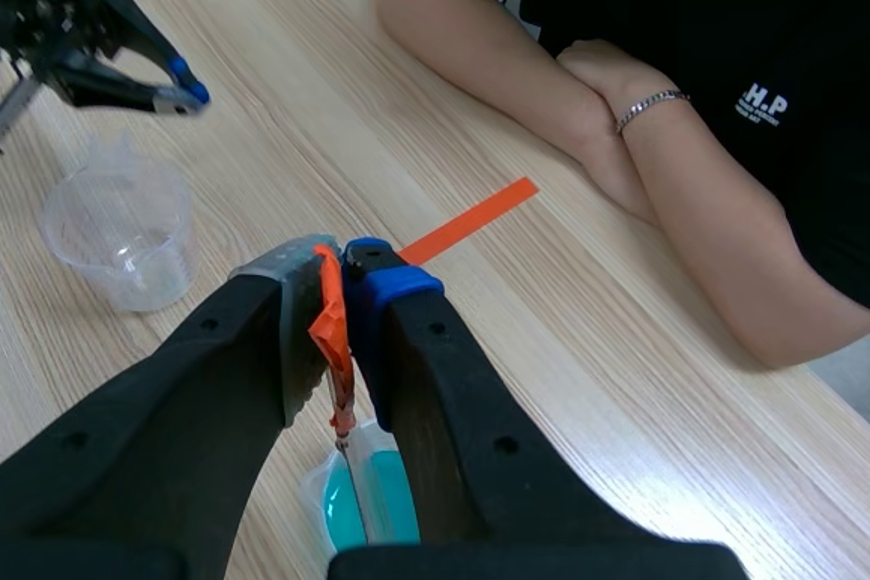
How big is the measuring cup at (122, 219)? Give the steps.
True size ≈ 10.8 cm
Edges: (72, 174), (191, 280)
Size in the image = sqrt((191 - 72)^2 + (280 - 174)^2) = 159 px
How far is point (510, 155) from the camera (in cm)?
54.7
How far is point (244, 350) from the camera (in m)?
0.090
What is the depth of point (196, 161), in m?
0.519
